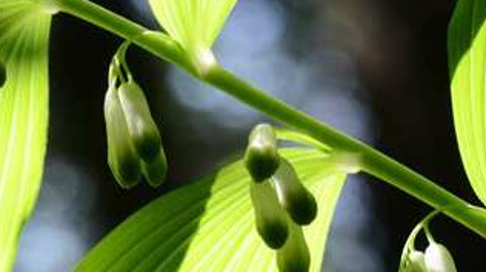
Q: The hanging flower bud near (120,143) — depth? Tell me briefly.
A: The hanging flower bud near (120,143) lies at roughly 30.9 centimetres from the camera.
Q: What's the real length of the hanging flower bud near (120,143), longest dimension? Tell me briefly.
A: The maximum extent of the hanging flower bud near (120,143) is roughly 1.7 centimetres.
